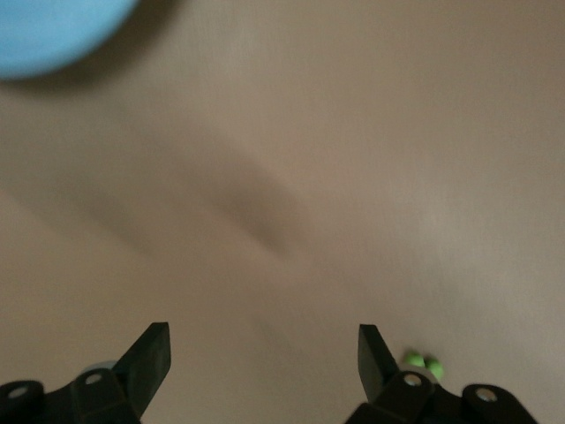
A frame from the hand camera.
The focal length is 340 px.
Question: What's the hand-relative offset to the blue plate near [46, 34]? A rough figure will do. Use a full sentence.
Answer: The three-part move needed to put the fingertips on the blue plate is 12 centimetres left, 16 centimetres up and 3 centimetres forward.

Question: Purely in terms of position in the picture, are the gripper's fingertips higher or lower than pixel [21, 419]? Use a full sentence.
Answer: The gripper's fingertips are higher in the picture.

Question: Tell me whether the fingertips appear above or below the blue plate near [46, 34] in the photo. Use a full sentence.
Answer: The fingertips appear below the blue plate near [46, 34] in the photo.

